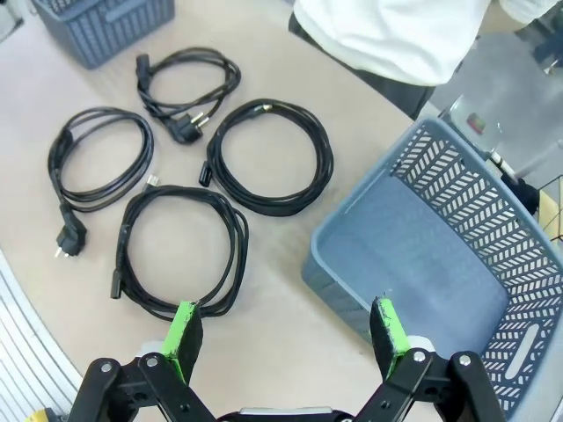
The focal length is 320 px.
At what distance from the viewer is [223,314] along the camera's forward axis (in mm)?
343

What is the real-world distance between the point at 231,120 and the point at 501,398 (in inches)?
19.52

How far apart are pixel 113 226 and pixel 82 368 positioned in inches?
7.39

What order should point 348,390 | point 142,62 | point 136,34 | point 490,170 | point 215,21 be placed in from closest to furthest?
point 490,170
point 348,390
point 142,62
point 136,34
point 215,21

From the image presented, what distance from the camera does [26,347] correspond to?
0.296 meters

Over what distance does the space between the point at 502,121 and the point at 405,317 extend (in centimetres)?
212.6

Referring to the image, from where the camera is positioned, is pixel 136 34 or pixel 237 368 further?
pixel 136 34

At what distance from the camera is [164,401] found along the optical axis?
74mm

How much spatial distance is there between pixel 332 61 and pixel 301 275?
1.203 ft

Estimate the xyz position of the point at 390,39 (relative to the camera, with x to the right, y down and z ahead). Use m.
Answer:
(0.167, -0.274, 0.416)

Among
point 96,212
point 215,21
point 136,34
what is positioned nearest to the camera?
point 96,212

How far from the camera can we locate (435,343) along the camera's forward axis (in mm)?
360

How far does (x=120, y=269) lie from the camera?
331mm

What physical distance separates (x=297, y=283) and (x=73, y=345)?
0.965ft

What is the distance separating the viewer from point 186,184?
0.398 metres

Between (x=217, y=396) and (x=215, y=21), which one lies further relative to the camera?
(x=215, y=21)

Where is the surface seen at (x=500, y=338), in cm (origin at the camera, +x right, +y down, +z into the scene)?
(30.3, 16.8, 34.2)

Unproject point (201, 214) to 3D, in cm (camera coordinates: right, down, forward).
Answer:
(-9.9, -0.3, 38.7)

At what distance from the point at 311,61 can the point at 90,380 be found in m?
0.535

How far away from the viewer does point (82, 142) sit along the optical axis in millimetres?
401

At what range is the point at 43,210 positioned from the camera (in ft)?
1.187

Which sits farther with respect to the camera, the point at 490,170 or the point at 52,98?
the point at 52,98

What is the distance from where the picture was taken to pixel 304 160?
427mm
